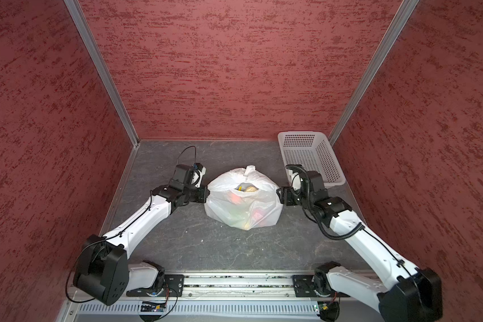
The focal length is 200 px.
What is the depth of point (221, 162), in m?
1.137
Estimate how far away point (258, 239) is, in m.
0.870
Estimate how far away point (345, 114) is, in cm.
110.3
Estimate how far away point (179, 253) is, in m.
0.830
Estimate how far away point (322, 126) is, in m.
1.197
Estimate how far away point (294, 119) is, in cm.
115.6
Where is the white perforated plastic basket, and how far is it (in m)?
(313, 150), 1.182 m
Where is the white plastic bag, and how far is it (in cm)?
(246, 198), 93.0 cm
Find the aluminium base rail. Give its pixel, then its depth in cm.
(322, 281), 66.1 cm
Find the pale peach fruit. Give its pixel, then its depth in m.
(246, 187), 0.999 m
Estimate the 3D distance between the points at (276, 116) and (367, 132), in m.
0.439
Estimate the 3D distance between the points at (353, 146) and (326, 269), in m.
0.694
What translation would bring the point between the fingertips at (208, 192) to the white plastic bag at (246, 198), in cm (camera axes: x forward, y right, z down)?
7.5, 16.9, 4.0
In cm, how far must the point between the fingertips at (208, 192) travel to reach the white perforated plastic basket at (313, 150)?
69.4
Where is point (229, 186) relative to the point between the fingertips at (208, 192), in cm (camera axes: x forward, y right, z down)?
1.0, 9.0, -2.4
